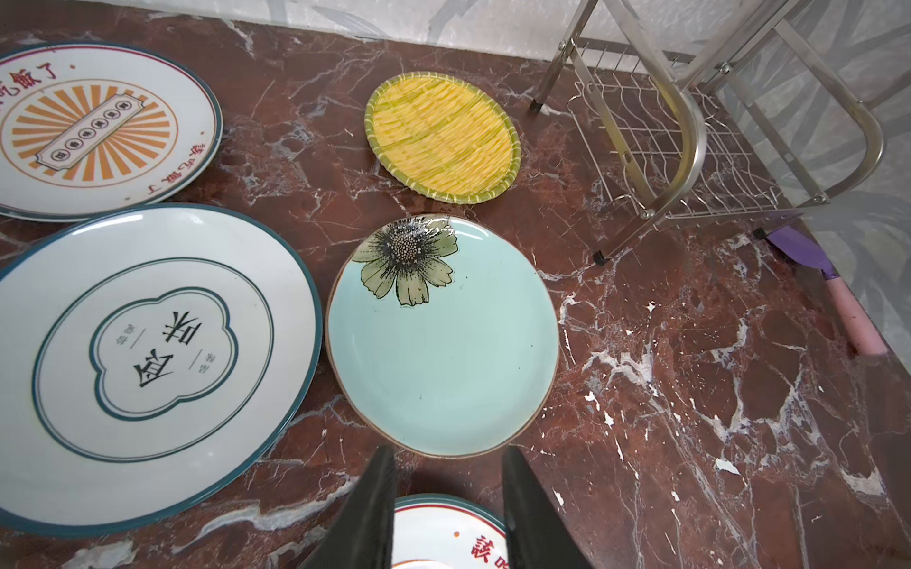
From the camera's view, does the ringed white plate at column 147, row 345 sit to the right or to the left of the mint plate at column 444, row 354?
left

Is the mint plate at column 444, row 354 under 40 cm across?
Yep

